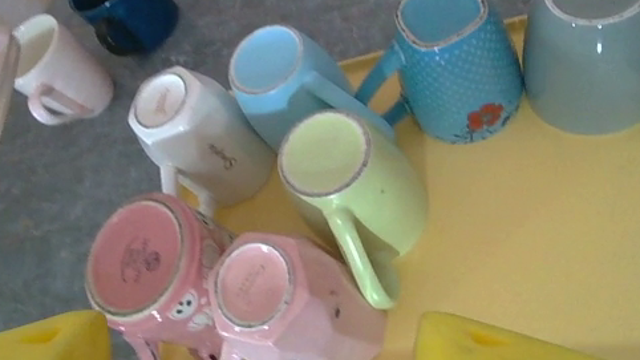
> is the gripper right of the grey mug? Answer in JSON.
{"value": false}
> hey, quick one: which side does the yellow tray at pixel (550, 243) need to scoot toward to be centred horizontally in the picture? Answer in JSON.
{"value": "left"}
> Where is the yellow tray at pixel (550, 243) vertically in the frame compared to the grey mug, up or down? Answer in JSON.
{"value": "down"}
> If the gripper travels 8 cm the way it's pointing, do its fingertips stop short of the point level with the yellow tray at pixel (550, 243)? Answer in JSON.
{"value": true}
